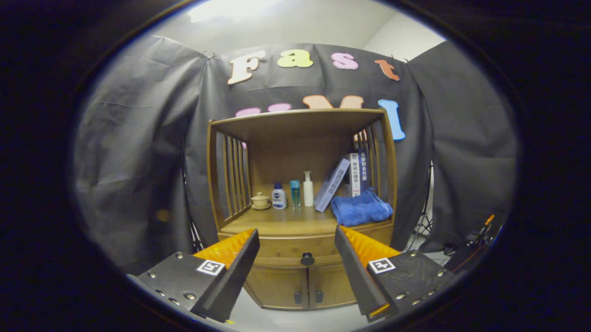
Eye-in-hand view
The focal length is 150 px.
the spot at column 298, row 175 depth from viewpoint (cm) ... 84.8
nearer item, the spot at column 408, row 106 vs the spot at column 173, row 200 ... spot at column 173, row 200
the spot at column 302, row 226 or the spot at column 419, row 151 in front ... spot at column 302, row 226
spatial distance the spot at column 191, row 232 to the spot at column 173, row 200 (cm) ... 25.0
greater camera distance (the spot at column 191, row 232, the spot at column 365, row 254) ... spot at column 191, row 232
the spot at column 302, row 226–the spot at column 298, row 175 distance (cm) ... 40.7
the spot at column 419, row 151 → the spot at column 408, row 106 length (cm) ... 39.4
